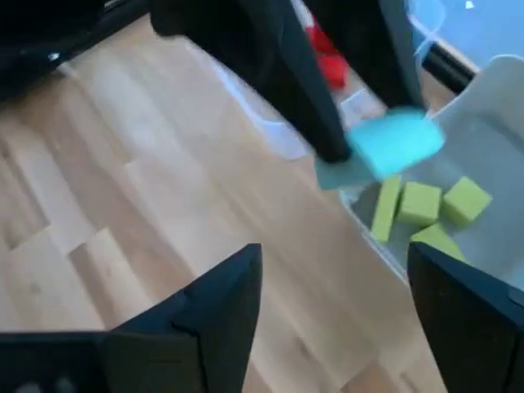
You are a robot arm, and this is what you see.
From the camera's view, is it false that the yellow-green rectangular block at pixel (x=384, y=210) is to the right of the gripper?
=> No.
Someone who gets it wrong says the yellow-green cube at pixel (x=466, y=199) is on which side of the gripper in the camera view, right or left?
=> Left.
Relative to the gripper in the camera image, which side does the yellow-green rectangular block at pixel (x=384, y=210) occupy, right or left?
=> Right.
